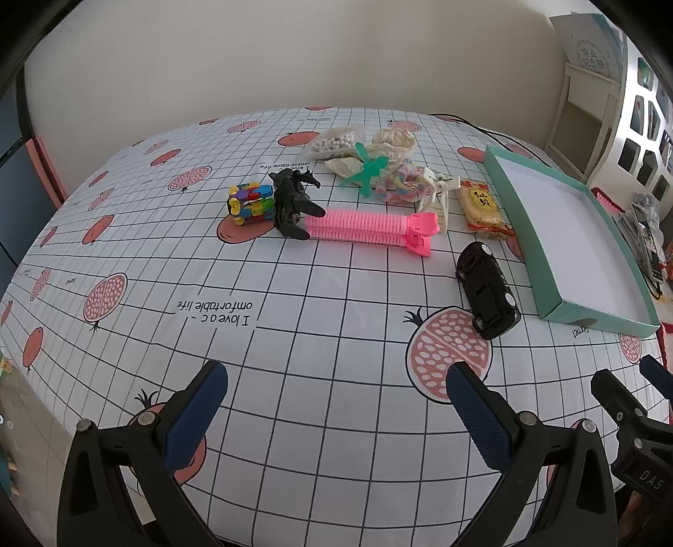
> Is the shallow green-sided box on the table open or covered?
Open
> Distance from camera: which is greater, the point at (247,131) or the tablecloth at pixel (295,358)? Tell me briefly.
The point at (247,131) is the farther one.
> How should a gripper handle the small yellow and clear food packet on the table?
Grip it gently to avoid crushing the contents
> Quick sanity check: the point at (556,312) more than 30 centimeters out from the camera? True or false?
false
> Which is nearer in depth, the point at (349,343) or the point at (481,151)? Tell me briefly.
the point at (349,343)
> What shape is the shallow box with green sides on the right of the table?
The green-sided box is rectangular.
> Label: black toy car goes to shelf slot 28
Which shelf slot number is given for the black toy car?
The black toy car goes to shelf slot 28.
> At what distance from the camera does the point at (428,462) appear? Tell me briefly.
The depth is 11.5 centimeters.
